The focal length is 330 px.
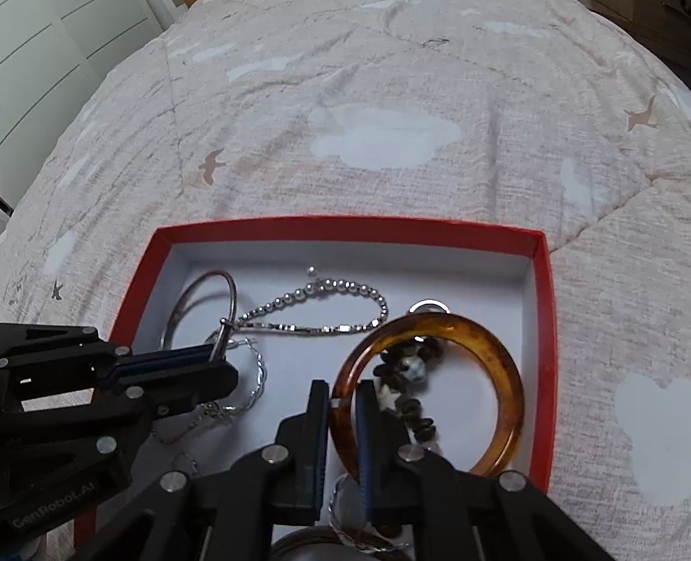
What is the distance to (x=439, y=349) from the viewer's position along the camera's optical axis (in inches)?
5.08

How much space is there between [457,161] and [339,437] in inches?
6.49

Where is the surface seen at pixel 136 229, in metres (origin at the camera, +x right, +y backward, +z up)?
(-0.171, -0.232, 0.045)

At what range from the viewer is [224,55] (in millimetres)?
460

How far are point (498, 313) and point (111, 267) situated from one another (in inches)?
10.67

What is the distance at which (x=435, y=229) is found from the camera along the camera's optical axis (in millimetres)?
127

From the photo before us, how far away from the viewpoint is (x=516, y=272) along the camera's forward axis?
0.127 m

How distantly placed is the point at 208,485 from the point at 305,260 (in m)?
0.115

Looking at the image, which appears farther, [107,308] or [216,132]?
[216,132]

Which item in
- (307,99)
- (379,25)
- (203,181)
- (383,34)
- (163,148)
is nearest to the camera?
(203,181)

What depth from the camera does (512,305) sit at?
0.132m

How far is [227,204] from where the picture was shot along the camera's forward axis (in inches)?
8.32

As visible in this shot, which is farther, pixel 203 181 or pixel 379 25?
pixel 379 25

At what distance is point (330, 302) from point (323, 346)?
0.022m

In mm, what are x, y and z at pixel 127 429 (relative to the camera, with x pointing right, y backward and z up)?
(-73, -85, -49)

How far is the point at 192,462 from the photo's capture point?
136 millimetres

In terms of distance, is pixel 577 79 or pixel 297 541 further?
pixel 577 79

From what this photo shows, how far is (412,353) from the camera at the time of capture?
0.126 metres

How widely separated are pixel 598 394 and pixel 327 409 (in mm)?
113

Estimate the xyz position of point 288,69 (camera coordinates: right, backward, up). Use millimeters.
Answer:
(-65, -329, 250)

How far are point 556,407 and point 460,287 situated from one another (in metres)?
0.072

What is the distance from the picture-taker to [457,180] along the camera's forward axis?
0.579ft

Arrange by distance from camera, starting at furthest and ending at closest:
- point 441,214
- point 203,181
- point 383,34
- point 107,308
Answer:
point 383,34, point 203,181, point 107,308, point 441,214
